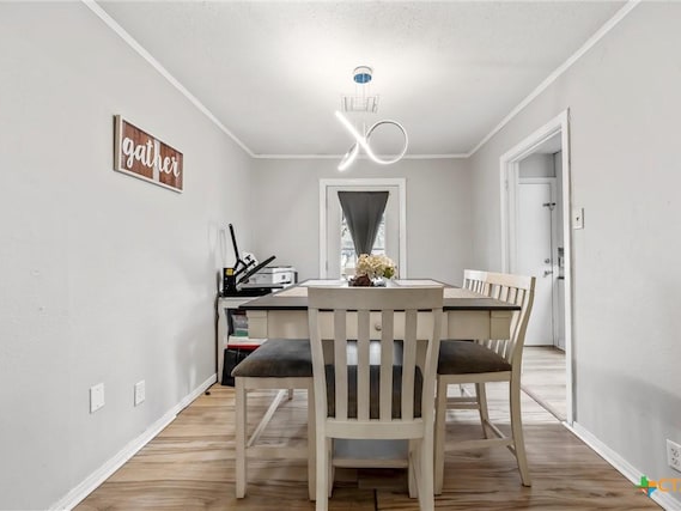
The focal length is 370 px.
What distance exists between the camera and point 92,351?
1708mm

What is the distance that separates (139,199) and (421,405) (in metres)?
1.80

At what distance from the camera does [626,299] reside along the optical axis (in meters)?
1.70

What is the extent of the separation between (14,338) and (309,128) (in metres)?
2.67

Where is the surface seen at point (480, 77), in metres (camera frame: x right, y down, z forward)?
(0.93, -1.18, 2.39)

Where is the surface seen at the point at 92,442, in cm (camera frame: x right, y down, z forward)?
(-111, 84, 170)

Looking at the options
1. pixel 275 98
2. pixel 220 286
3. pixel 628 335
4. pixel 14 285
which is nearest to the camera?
pixel 14 285

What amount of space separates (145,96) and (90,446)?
1.83 m

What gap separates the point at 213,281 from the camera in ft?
10.3

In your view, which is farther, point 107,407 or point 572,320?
point 572,320

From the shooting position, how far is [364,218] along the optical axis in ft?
14.2

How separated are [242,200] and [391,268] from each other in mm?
2326

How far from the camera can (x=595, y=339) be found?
1939 mm

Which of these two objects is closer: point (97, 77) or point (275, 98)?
point (97, 77)

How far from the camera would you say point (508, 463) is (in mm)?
1795

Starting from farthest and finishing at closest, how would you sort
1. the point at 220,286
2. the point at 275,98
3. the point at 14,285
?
the point at 220,286 > the point at 275,98 > the point at 14,285

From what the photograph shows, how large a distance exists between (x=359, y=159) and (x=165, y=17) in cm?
266

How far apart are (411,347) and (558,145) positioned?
3.46 metres

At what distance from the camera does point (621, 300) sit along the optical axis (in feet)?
5.67

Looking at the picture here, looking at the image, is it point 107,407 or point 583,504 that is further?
point 107,407

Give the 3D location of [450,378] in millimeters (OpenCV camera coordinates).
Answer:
(478, 531, 1559)

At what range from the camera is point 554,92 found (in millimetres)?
2336

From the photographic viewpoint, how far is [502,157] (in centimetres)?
326
